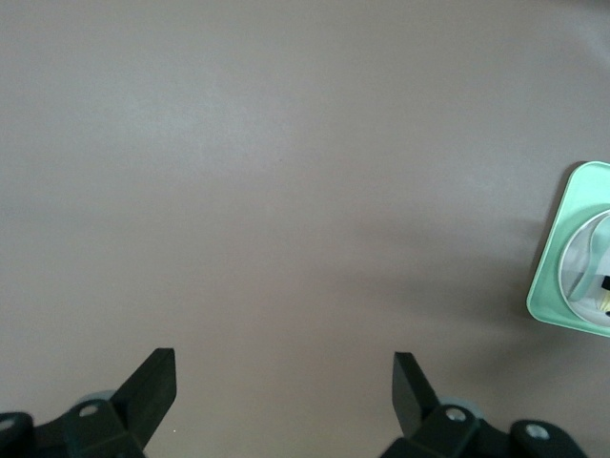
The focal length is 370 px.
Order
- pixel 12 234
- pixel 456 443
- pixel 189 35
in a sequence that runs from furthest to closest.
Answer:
pixel 12 234
pixel 189 35
pixel 456 443

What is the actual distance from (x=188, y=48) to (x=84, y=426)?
1.901 feet

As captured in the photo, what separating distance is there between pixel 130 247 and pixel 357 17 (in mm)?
506

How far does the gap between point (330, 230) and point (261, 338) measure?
216 mm

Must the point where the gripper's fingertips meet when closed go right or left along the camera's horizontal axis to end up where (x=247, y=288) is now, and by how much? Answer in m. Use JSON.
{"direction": "left", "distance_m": 0.090}

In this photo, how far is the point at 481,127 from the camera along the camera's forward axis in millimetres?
570

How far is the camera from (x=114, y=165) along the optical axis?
583mm

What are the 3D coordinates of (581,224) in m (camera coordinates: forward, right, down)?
(0.579, 0.433, -0.013)

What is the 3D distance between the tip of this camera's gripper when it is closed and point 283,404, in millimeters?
531

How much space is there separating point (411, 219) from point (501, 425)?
1.309ft

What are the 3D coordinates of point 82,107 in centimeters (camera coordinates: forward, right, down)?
(57.0, -35.1, -19.6)

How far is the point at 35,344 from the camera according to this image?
24.73 inches

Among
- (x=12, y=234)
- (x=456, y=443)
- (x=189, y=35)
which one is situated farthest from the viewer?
(x=12, y=234)

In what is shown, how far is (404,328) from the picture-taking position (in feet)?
2.03

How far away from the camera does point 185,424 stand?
647mm

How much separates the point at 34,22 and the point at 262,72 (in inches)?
13.76

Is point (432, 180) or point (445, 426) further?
point (432, 180)

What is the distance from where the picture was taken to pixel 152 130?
0.57 meters

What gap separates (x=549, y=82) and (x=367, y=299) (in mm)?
437

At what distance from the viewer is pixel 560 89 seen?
561 mm

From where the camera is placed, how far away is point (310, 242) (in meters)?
0.60

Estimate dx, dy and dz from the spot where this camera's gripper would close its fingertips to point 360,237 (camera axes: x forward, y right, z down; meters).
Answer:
(0.432, 0.095, -0.056)

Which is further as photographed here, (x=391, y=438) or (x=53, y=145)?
(x=391, y=438)

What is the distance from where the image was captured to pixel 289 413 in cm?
64.2

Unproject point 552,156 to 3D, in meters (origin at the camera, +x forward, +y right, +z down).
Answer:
(0.575, 0.384, -0.121)

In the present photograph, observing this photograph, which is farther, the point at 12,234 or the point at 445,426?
the point at 12,234

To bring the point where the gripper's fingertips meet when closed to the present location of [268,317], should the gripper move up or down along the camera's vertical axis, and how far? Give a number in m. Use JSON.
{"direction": "down", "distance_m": 0.078}
